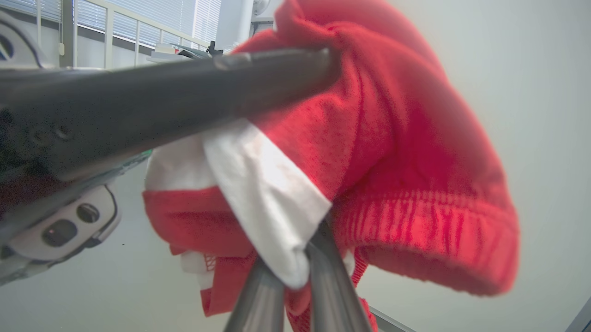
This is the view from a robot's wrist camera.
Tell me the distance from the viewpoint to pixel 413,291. 660 millimetres
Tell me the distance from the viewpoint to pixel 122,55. 1420 millimetres
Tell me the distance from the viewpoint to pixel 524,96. 497 millimetres
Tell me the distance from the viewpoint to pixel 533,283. 522 millimetres
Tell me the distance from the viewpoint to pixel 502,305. 557 millimetres
